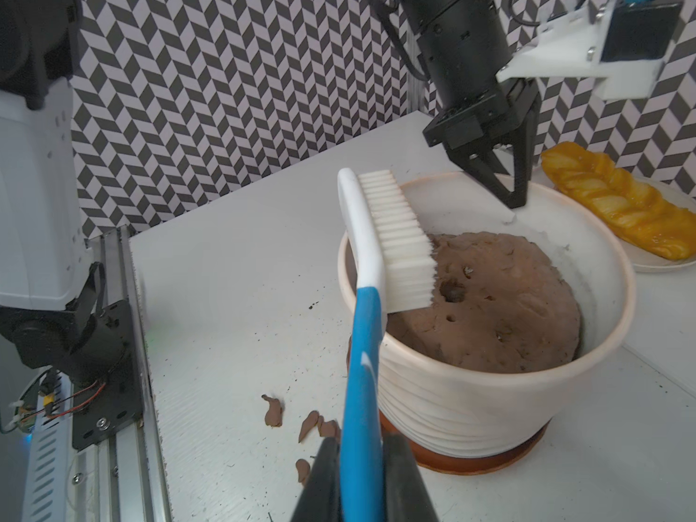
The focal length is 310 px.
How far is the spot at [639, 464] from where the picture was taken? I'd estimate 0.284m.
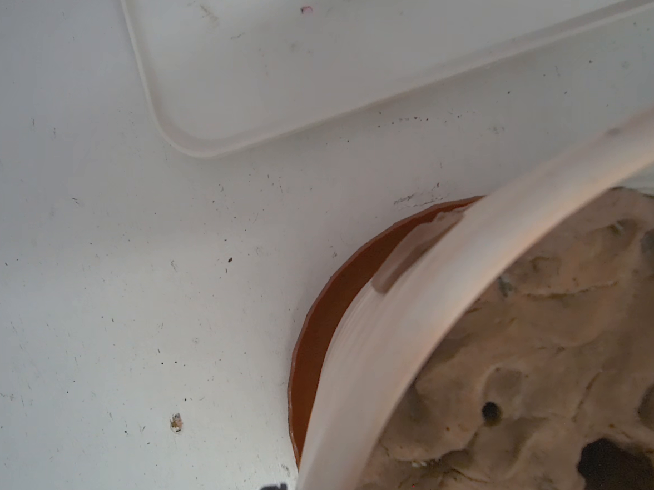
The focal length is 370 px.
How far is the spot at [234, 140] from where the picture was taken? I'd estimate 0.204m.
